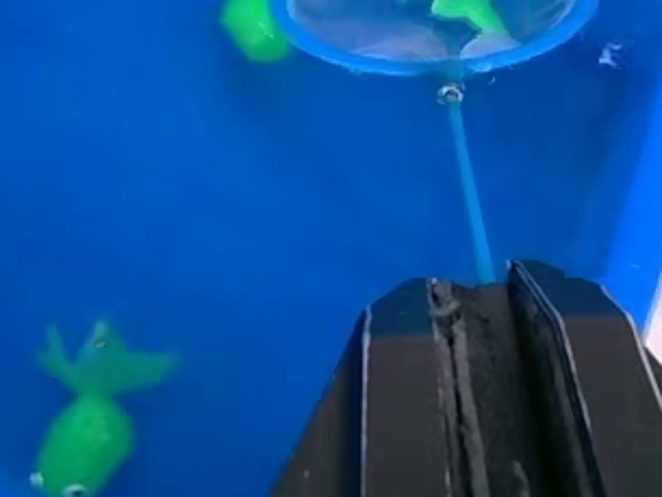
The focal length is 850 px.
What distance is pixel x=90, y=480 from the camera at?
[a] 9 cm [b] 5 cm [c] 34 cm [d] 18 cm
d
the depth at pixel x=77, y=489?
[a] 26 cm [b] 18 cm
b
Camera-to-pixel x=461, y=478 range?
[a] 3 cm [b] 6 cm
b
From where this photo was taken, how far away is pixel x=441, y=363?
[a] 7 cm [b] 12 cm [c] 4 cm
a
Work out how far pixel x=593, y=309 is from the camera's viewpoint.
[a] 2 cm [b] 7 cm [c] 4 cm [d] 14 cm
b
